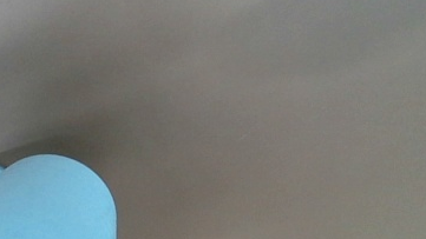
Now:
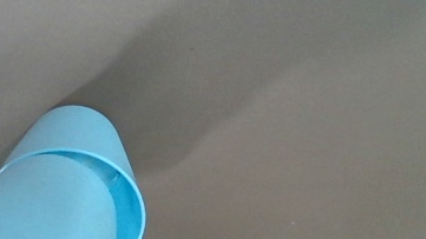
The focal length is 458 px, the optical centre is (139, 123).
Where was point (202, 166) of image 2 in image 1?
hidden
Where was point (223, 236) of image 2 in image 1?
out of view
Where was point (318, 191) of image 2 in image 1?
out of view
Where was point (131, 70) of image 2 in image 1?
[29, 151]
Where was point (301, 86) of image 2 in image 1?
[135, 190]
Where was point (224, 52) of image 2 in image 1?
[89, 158]
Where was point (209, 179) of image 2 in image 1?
hidden
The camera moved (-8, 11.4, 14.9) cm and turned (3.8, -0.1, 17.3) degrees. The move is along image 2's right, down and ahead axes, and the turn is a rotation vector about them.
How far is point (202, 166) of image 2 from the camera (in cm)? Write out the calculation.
In image 1: hidden, so can't triangulate
Depth ≈ 30.0 cm
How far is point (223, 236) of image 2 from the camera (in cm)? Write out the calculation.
In image 1: out of view, so can't triangulate
Depth ≈ 32.4 cm
